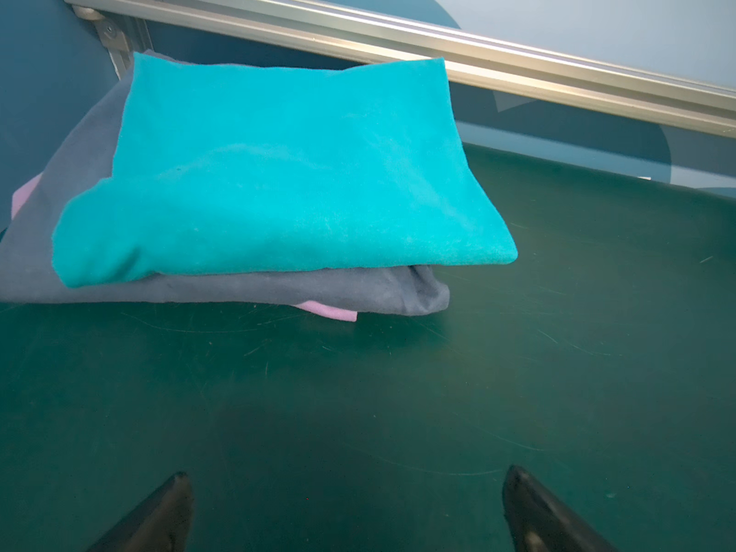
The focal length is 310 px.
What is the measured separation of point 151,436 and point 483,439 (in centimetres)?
16.7

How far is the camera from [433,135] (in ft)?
0.683

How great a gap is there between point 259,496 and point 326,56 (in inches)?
13.55

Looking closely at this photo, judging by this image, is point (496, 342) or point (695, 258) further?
point (695, 258)

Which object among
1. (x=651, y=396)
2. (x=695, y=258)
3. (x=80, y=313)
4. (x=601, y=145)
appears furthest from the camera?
(x=601, y=145)

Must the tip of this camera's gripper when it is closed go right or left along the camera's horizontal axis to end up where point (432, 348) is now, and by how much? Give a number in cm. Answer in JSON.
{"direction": "right", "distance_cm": 4.6}

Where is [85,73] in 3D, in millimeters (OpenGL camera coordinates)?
(-274, 183, -286)

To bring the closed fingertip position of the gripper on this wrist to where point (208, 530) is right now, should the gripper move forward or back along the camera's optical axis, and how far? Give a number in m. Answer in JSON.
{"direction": "forward", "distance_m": 0.031}

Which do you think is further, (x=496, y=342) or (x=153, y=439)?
(x=496, y=342)

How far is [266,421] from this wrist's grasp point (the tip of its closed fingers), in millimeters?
77

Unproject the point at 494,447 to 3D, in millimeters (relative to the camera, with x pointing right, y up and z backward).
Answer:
(66, -84, -164)

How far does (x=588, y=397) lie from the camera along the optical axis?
19.1 centimetres

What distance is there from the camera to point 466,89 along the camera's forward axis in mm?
342

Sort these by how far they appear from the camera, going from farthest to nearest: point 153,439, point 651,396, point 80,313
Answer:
point 651,396
point 80,313
point 153,439

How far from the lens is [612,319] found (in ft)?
0.757

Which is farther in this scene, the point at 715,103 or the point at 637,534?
the point at 715,103

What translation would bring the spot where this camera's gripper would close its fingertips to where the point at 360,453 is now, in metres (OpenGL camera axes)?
(0.003, -0.029, -0.059)

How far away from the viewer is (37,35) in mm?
241

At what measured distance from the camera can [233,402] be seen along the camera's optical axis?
0.154m

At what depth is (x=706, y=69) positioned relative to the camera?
13.02 inches

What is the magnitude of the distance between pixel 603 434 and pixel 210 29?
415 millimetres

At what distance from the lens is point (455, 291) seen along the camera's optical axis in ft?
0.729

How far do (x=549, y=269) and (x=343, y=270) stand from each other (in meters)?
0.174

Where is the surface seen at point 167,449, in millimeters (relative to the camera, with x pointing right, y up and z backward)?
(-95, -76, -137)

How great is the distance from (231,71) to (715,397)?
37.7 cm

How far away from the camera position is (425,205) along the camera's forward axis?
169 mm

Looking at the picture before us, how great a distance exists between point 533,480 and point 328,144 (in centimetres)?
17.7
